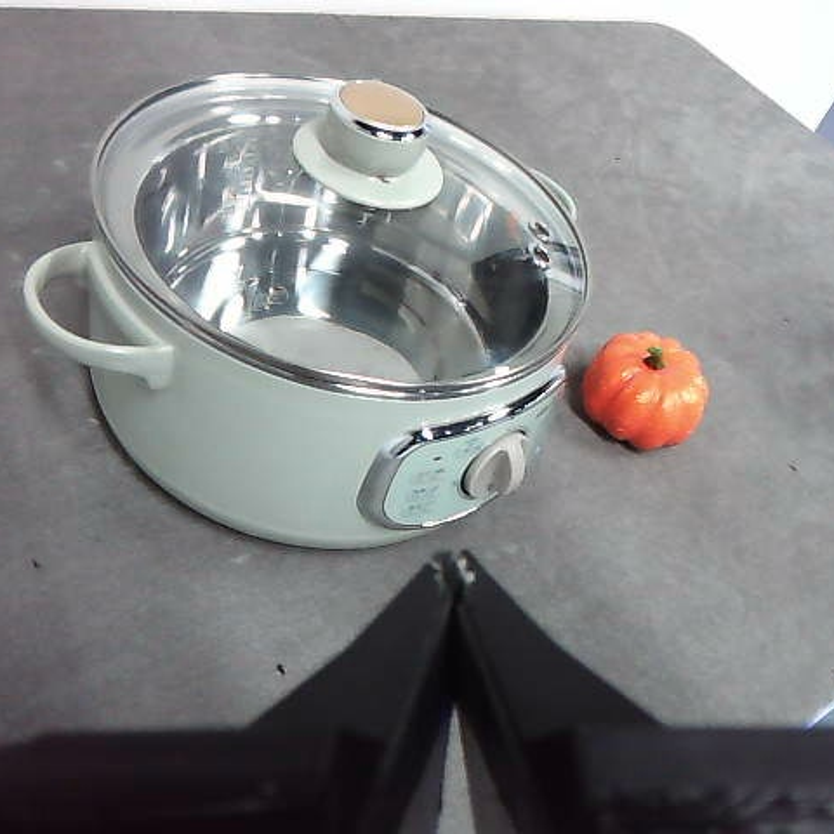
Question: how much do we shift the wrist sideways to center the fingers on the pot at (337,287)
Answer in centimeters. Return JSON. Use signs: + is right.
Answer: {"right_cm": -7.5}

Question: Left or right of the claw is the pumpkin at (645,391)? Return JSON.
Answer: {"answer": "right"}

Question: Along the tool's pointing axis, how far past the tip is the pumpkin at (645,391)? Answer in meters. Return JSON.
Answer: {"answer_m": 0.367}

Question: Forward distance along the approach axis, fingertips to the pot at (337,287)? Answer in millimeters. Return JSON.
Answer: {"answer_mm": 398}

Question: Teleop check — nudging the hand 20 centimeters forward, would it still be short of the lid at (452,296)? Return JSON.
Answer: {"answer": true}

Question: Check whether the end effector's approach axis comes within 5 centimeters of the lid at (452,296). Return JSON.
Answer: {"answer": true}

